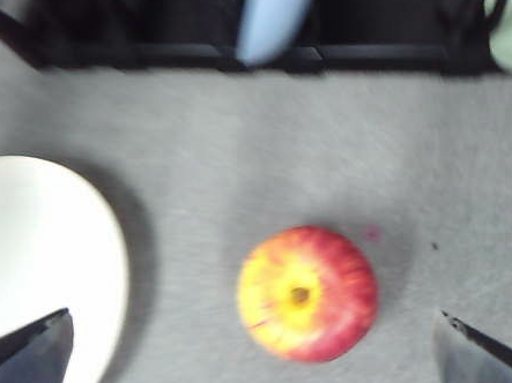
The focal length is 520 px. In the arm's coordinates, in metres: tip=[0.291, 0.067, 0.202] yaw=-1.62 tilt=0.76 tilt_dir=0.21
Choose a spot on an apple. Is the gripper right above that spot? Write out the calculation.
Apple: at (308, 287)
Going straight down, the gripper lands at: (337, 376)
Error right in the picture ≈ -0.006 m
Error up in the picture ≈ 0.038 m
Picture right, in the arm's axes = (cos(yaw), sin(yaw)) = (cos(-1.62), sin(-1.62)) = (-0.049, -0.999)
Picture up, in the arm's axes = (-sin(yaw), cos(yaw)) = (0.999, -0.049)
Move = error right · picture right + error up · picture up = -0.006 · (-0.049, -0.999) + 0.038 · (0.999, -0.049) = (0.038, 0.004) m
Goal = tip + move = (0.291, 0.067) + (0.038, 0.004) = (0.329, 0.071) m
Distance to move = √(0.038² + 0.004²) = 0.038 m
Lined up (within 0.02 m)? 0.038 ≥ 0.02, so no
